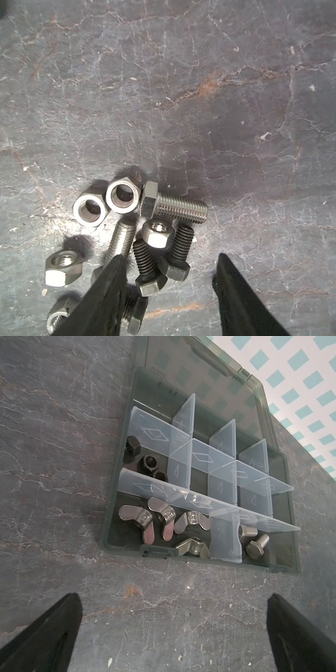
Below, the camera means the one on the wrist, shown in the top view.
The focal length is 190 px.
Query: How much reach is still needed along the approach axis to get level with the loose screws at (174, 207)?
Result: 4.3 centimeters
